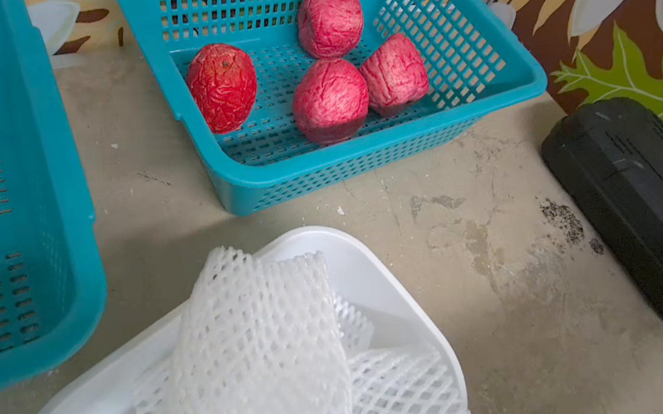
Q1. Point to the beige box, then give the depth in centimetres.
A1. no beige box visible

